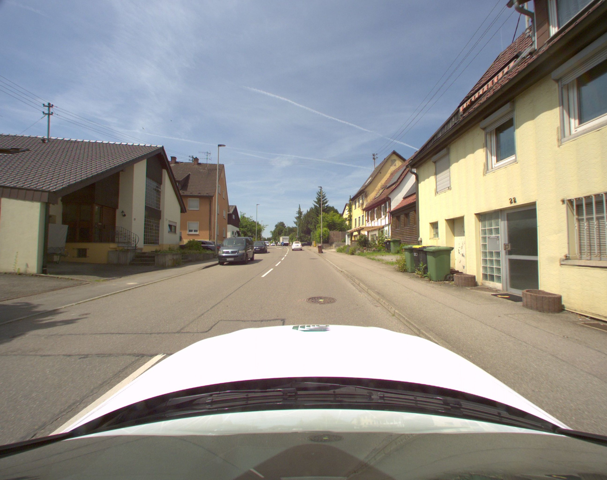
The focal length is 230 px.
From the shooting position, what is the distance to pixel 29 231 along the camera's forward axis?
326 inches

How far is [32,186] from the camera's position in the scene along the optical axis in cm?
871

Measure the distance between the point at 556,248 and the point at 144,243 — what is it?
19.8 m

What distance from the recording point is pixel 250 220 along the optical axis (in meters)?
54.0

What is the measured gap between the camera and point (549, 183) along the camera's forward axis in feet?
14.5

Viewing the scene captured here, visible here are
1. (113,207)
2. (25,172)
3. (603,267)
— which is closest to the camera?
(603,267)

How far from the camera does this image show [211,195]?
27.0m

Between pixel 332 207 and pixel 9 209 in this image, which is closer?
pixel 9 209

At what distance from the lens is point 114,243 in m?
13.7

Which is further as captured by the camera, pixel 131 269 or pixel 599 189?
pixel 131 269

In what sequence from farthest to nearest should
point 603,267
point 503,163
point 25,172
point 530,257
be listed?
point 25,172 > point 503,163 > point 530,257 > point 603,267

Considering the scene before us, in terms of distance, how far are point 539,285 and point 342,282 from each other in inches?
200

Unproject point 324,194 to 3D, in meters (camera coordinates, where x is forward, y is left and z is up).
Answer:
(52.16, -3.81, 10.02)

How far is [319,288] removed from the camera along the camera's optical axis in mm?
7169

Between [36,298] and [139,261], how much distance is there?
689 centimetres

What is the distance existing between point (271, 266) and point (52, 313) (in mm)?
9610

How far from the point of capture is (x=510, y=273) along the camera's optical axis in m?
5.49

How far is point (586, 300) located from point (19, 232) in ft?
51.9

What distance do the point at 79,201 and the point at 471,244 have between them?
17.7 metres

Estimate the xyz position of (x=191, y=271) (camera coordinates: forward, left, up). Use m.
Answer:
(12.31, 6.31, -1.75)

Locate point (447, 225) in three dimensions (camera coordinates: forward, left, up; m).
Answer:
(7.74, -4.78, 0.45)

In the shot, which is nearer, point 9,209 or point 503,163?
point 503,163

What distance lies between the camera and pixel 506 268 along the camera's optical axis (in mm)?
5551
